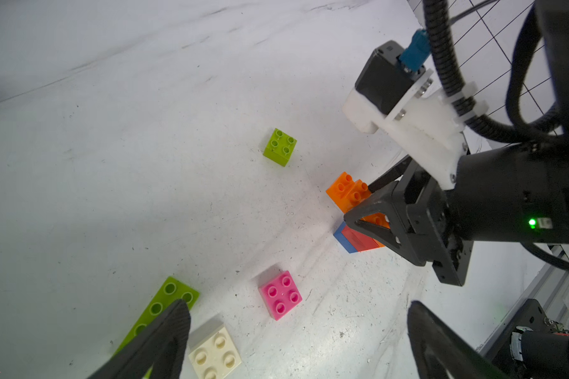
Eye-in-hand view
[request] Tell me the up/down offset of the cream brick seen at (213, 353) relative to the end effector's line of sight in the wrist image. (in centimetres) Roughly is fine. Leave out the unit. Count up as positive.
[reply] -10
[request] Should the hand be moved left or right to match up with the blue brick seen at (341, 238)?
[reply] right
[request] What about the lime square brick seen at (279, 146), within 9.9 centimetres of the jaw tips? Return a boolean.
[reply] False
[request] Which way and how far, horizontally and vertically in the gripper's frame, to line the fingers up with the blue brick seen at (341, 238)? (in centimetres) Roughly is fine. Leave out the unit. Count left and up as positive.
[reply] [-5, -8]
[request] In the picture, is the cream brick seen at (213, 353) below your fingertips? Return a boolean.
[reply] True
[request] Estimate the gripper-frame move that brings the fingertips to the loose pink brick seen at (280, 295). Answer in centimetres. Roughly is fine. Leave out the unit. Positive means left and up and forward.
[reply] [2, -9, 8]
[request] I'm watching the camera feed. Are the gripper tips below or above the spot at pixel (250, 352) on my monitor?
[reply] Above
